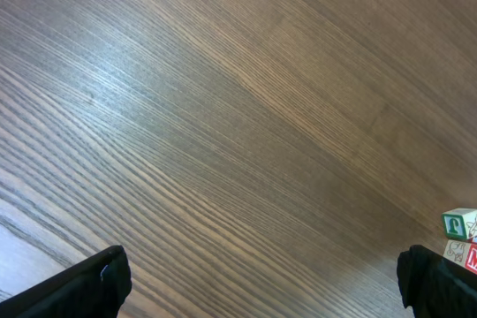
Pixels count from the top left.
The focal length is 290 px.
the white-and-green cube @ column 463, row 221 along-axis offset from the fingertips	208 millimeters
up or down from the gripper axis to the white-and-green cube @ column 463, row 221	down
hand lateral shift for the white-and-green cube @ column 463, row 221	right: 238 millimeters
